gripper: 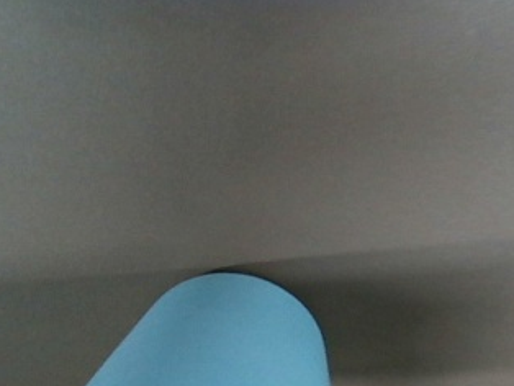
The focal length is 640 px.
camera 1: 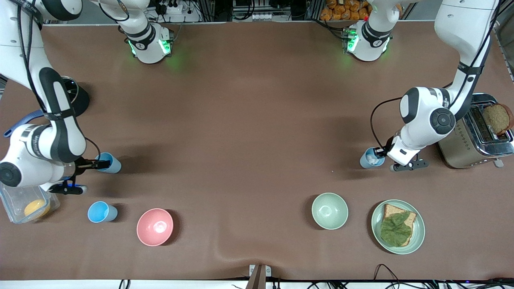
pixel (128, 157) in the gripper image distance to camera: 7 inches
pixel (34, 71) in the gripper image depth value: 7 inches
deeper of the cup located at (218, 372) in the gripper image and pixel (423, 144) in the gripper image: Pixel (423, 144) in the gripper image
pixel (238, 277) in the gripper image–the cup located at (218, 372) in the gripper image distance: 2 inches
